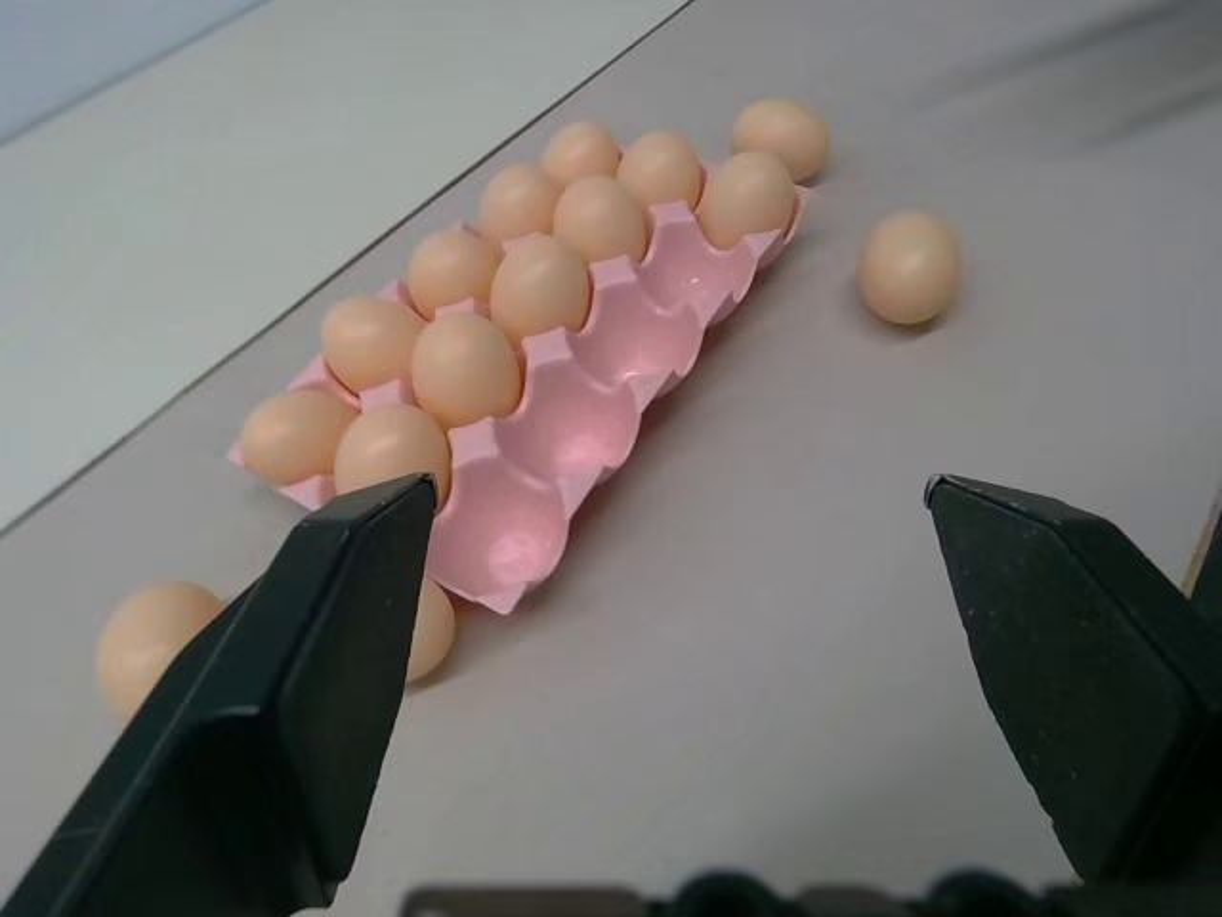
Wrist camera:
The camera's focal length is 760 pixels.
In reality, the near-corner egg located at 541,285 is 3.8 cm wide.
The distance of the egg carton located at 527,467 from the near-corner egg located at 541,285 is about 7.0 cm.
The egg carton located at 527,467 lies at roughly 25.4 cm from the camera.
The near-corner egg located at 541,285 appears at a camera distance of 27.5 cm.
